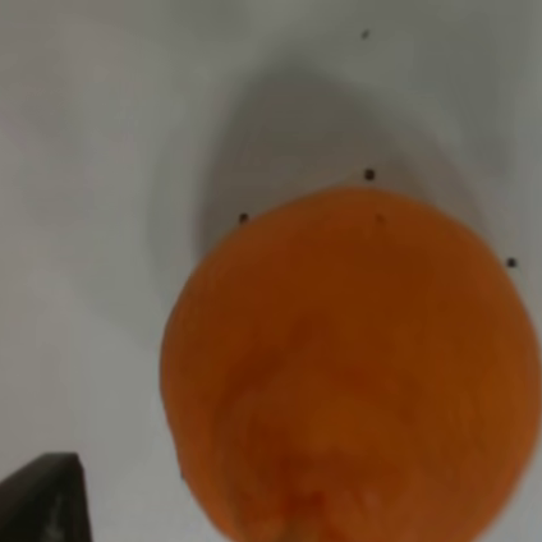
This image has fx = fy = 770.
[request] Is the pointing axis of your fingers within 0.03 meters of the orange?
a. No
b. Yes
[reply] b.
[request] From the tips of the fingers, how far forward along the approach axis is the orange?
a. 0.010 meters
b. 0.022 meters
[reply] b.
